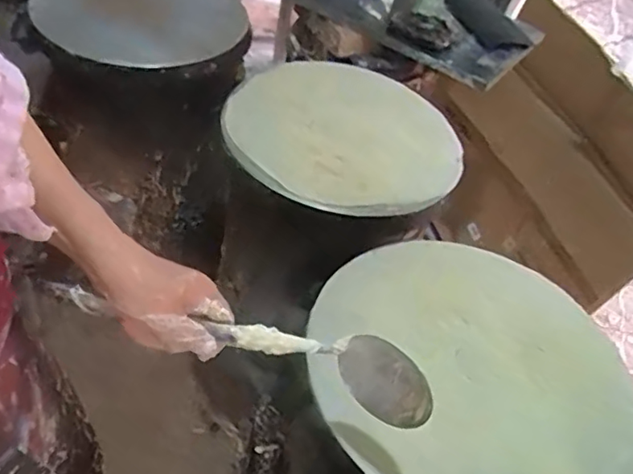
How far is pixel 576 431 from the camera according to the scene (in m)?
0.618

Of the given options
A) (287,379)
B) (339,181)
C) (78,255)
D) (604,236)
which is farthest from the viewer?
(604,236)

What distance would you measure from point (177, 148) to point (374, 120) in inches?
16.03

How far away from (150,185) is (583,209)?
116.3 cm

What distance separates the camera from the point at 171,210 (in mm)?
1205

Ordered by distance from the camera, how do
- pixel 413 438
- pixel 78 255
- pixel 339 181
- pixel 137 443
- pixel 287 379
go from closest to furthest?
pixel 78 255 < pixel 413 438 < pixel 339 181 < pixel 287 379 < pixel 137 443

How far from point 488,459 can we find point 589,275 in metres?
1.161

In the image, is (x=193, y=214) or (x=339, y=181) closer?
(x=339, y=181)

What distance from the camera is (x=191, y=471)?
4.329 feet

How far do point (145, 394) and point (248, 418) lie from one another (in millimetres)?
272

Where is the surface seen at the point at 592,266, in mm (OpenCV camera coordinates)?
(737, 80, 1591)

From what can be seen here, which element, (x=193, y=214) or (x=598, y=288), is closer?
(x=193, y=214)

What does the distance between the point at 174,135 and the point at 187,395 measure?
68.0cm

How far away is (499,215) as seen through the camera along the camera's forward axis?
5.697 feet

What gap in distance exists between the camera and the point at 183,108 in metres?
1.105

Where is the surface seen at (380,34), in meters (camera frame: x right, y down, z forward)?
(0.129, -0.413, 1.204)

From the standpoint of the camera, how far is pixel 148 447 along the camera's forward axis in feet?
4.413

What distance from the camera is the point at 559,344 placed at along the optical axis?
2.305 feet

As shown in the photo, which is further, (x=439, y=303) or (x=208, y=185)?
(x=208, y=185)

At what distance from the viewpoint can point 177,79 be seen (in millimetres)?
1090

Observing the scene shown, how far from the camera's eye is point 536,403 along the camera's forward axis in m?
0.635

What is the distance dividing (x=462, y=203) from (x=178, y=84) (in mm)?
1032

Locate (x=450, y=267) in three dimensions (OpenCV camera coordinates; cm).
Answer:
(17.4, 4.1, 76.4)
